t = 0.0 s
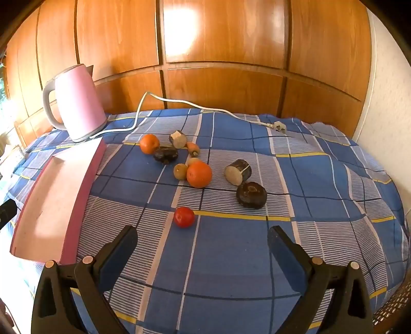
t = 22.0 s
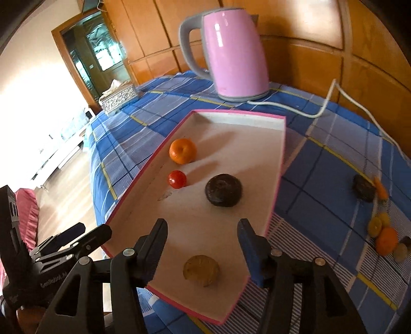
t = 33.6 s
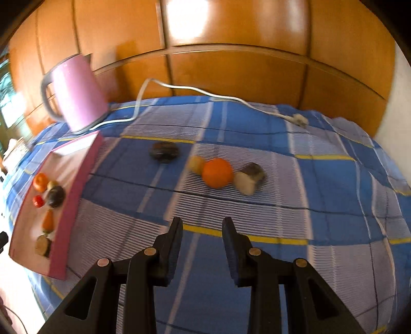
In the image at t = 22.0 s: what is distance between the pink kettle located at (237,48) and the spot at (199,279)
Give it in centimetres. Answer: 39.2
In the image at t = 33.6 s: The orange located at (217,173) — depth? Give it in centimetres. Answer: 18.8
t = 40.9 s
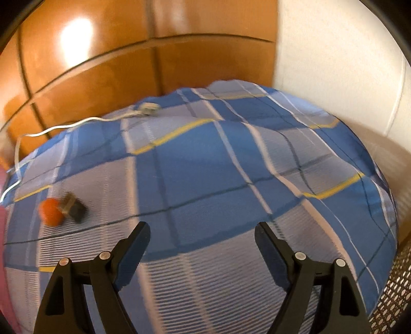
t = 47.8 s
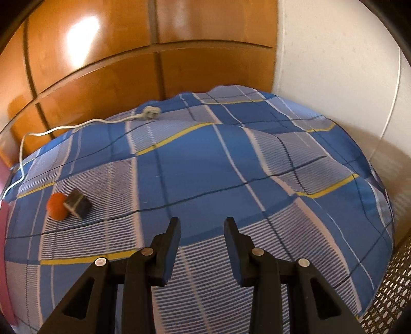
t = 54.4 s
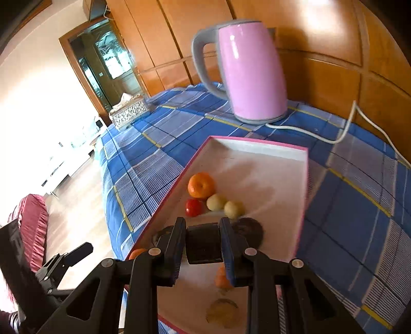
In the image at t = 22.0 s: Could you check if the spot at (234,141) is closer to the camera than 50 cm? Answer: yes
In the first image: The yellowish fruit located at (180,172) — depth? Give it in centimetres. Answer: 24.3
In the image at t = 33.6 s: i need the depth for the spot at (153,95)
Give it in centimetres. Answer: 44.7
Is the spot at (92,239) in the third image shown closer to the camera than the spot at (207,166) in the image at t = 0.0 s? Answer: yes
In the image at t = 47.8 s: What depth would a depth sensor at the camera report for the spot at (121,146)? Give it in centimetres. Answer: 24.1
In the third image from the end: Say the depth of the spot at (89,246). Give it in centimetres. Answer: 12.7
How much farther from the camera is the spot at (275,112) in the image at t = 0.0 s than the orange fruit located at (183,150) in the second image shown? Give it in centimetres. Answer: 22.7
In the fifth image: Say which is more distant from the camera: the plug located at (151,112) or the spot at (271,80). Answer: spot at (271,80)
